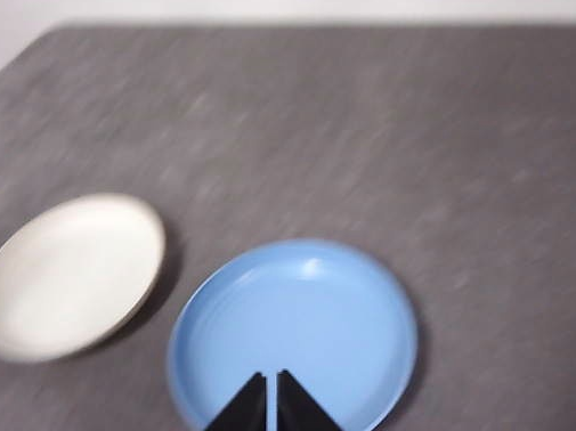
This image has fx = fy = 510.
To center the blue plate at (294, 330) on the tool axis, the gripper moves 0.9 inches right and 5.5 inches down.
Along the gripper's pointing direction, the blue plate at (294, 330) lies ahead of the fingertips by 11.3 inches.
